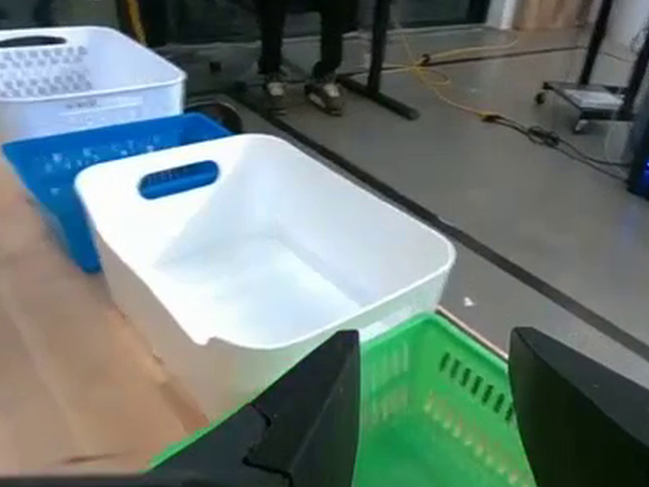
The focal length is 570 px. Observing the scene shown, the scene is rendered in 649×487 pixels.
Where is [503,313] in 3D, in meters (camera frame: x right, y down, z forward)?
(0.575, 0.225, 1.768)

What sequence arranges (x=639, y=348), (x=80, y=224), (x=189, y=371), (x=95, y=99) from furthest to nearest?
(x=639, y=348), (x=95, y=99), (x=80, y=224), (x=189, y=371)

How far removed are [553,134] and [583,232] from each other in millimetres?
1079

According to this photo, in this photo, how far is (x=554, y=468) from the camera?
0.081 metres

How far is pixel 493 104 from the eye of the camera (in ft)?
11.469

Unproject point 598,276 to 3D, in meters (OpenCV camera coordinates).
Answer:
(0.996, 0.121, 1.967)

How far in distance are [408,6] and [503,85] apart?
4.598 ft

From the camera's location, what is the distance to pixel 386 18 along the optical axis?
3188 millimetres

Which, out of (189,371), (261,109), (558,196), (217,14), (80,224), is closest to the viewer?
(189,371)

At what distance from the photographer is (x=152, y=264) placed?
1.322 feet

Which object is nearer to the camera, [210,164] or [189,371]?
[189,371]

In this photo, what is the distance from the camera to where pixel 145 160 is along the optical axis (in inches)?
14.83

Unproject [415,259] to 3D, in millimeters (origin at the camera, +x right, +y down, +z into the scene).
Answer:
(54, 9, 328)

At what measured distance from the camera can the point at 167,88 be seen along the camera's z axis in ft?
1.607

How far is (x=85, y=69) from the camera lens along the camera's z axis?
0.623 m

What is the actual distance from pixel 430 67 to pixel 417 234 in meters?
4.023

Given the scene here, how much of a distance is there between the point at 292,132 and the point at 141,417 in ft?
8.740

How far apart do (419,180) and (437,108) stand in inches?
39.41

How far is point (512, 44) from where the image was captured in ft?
16.115

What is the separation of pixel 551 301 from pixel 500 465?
67.09 inches

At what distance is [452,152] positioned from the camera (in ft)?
9.334

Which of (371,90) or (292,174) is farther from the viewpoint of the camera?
(371,90)

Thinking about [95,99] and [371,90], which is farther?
[371,90]
